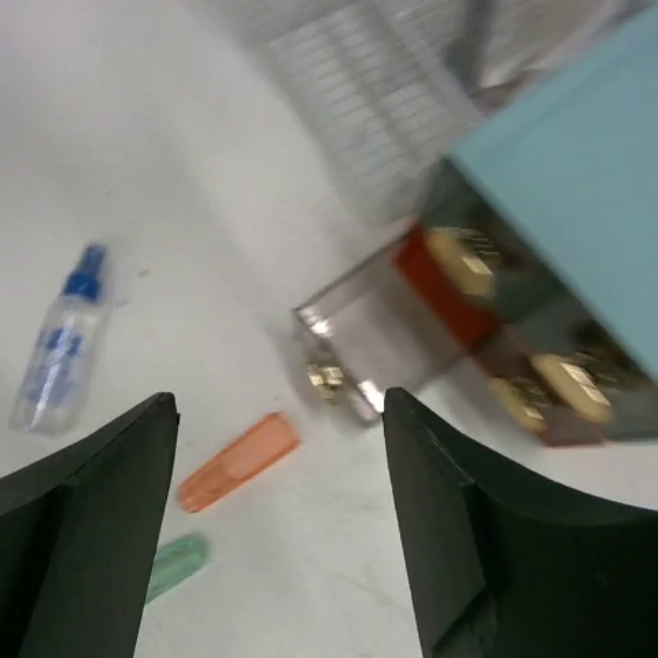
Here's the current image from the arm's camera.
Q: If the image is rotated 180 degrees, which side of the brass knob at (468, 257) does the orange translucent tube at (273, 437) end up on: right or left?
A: right
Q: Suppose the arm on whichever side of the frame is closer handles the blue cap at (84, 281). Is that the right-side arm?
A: no
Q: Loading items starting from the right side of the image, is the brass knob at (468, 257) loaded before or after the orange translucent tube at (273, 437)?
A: before
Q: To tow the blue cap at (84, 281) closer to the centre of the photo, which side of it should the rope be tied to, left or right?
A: right
